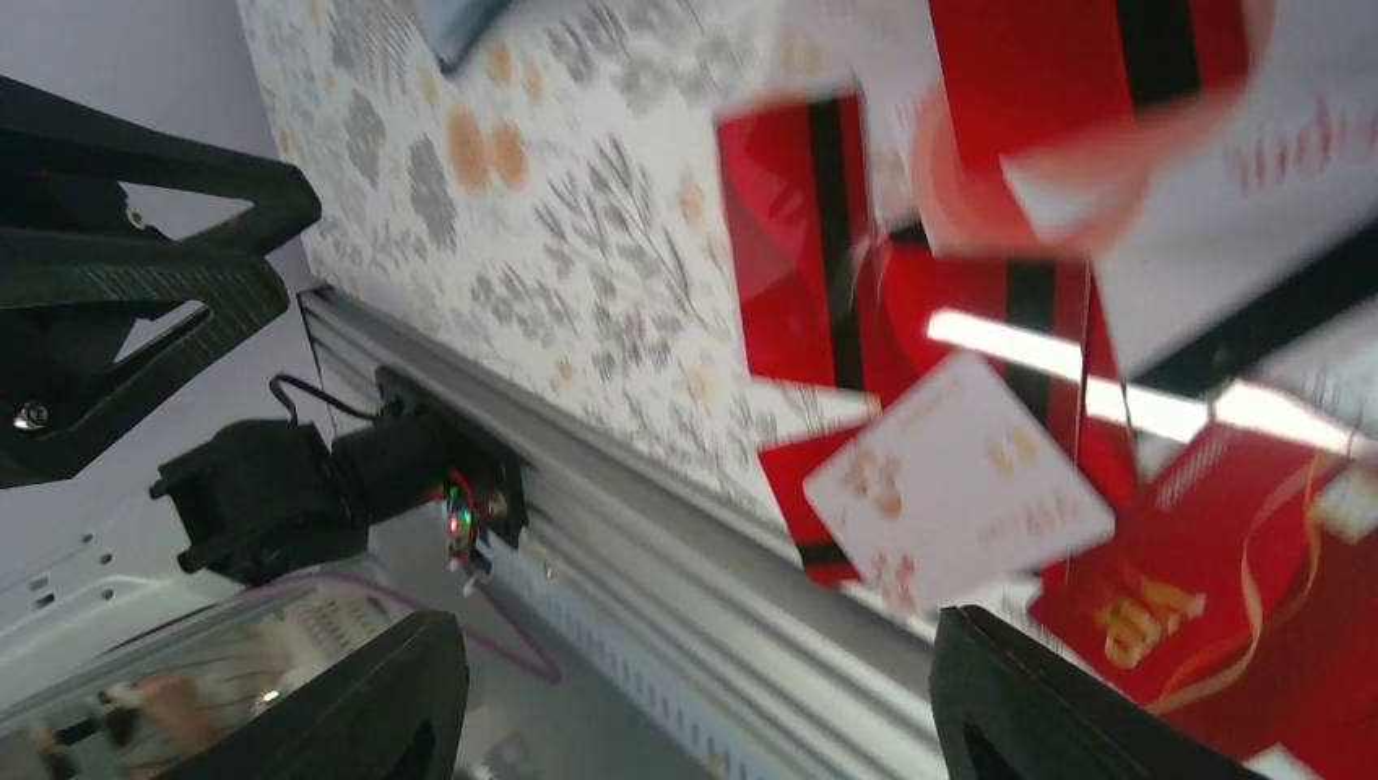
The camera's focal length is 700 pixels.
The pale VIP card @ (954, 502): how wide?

Maybe 5.3 cm.

